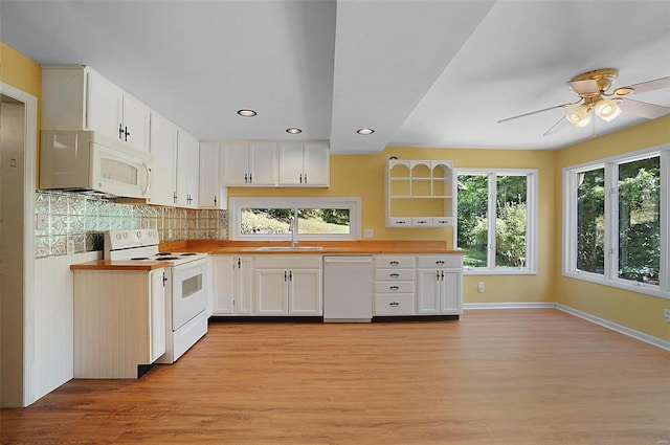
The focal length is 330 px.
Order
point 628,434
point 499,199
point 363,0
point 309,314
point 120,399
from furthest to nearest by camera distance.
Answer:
point 499,199 → point 309,314 → point 120,399 → point 628,434 → point 363,0

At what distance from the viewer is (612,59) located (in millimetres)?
2092

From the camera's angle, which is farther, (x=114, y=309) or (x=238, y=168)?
(x=238, y=168)

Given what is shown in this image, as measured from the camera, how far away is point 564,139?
4023 mm

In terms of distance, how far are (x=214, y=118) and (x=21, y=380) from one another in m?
2.44

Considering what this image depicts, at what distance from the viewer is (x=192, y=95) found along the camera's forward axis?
2.65 metres

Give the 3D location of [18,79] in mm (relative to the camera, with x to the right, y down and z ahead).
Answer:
(-1955, -885, 2045)

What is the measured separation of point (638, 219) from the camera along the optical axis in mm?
3482

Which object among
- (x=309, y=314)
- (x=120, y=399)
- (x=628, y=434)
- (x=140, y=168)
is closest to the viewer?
(x=628, y=434)

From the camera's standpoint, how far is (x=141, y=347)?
2.41 m

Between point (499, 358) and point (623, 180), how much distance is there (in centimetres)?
256

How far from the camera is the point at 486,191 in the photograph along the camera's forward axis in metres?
4.61

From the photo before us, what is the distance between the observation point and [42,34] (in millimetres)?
1824

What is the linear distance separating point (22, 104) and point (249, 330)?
2.63m

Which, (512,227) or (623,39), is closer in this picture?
(623,39)

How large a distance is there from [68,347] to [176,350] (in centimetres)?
72

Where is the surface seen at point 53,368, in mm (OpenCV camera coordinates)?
(-1916, 992, 2258)

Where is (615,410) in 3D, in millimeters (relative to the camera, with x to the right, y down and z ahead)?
(1722, 1159, 2037)

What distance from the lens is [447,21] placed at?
1.46 meters

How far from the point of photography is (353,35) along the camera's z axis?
1585mm

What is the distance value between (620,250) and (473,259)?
1.56 meters

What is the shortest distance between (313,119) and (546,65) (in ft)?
6.36

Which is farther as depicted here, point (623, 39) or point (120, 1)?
point (623, 39)
